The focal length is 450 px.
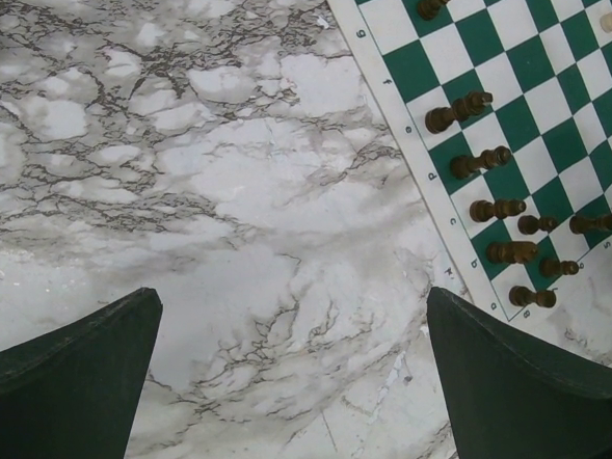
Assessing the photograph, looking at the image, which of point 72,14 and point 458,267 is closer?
point 72,14

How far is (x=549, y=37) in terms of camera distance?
1.243 ft

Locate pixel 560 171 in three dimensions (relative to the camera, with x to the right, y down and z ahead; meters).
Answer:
(0.215, -0.049, 0.376)

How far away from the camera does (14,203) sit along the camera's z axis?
0.23 metres

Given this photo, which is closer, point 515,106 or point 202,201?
point 202,201

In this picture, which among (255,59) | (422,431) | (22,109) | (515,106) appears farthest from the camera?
(515,106)

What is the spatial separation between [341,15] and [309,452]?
0.29m

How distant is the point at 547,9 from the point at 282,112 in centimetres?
26.3

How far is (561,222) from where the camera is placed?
1.224 ft

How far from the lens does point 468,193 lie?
0.34 metres

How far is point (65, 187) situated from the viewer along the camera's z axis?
242 millimetres

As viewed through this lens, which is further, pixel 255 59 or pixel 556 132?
pixel 556 132

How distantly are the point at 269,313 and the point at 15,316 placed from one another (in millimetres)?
136

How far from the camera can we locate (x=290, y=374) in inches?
11.07

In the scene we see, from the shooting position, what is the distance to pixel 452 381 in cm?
12.2

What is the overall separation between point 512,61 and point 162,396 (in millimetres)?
356

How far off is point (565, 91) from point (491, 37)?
8.7 centimetres

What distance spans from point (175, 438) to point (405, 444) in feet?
0.52

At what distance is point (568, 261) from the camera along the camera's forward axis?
13.55 inches

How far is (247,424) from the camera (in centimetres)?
27.0

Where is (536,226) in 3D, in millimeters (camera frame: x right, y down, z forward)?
(182, -2, 350)

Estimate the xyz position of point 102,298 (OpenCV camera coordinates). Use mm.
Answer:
(-111, 38, 245)

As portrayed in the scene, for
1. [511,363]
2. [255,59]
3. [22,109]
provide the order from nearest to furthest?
[511,363], [22,109], [255,59]
